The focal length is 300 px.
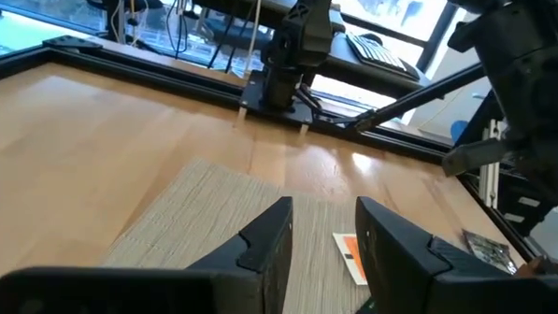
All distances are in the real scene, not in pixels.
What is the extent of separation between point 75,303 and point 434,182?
0.55 metres

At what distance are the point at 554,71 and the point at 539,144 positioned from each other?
6.0cm

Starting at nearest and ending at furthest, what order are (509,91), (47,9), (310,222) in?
1. (509,91)
2. (310,222)
3. (47,9)

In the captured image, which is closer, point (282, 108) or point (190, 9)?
point (282, 108)

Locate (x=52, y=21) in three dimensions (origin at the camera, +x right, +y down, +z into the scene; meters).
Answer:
(-2.046, -1.223, 2.786)

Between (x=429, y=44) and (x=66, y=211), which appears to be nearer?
(x=66, y=211)

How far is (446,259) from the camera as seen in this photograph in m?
0.06

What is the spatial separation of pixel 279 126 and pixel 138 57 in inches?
11.16

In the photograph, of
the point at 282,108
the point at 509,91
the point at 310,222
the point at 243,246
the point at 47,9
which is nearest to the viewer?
the point at 243,246

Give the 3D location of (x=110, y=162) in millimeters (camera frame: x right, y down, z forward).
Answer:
(-178, 6, 325)

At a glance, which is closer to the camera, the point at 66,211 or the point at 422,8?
the point at 66,211

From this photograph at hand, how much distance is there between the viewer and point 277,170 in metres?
0.40

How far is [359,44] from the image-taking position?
968mm

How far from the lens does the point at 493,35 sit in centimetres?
26.6

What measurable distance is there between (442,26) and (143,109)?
9.962ft

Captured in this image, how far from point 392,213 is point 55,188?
0.30 metres

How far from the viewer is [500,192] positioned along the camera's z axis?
1.887ft

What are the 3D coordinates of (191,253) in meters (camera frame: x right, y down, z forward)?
(-0.073, 0.081, 0.254)

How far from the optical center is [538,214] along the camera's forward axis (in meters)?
0.59

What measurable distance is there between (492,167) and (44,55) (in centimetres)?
73.8

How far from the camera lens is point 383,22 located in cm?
283.3

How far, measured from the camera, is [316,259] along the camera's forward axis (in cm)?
28.6

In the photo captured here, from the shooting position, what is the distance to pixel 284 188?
1.223 feet
